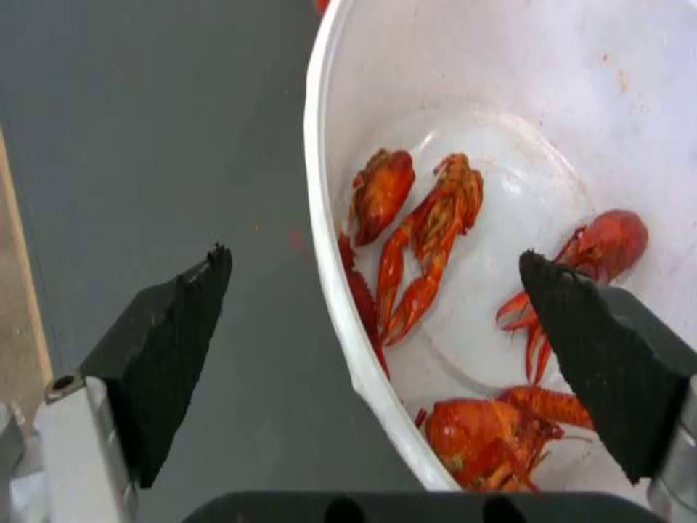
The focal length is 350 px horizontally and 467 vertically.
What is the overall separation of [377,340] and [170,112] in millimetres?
161

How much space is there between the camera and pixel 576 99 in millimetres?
220

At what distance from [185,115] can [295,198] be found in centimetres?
7.8

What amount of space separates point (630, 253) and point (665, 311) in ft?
0.10

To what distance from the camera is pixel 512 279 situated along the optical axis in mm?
215

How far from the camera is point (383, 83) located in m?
0.20

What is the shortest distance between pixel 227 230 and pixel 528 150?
203mm

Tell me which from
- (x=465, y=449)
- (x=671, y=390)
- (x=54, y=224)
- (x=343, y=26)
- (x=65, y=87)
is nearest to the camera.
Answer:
(x=671, y=390)

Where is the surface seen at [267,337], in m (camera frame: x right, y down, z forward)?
(-0.044, 0.031, 0.189)

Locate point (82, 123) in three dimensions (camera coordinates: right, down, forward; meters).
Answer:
(-0.155, -0.059, 0.203)

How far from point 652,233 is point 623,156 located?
3.8 centimetres

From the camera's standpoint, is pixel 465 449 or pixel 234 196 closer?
pixel 465 449

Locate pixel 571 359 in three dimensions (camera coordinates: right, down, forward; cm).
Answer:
(6.3, 2.1, 9.9)

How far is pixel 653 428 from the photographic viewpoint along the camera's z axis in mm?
74

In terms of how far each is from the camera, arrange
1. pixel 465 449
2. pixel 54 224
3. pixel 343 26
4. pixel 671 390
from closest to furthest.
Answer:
pixel 671 390
pixel 343 26
pixel 465 449
pixel 54 224

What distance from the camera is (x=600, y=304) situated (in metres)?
0.09

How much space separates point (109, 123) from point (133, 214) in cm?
4.8

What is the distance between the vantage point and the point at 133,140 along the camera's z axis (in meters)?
0.20

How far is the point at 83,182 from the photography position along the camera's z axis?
0.636ft

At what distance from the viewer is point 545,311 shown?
110 mm

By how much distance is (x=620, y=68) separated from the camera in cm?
20.3

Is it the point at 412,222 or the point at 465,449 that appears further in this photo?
the point at 412,222

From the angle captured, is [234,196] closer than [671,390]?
No
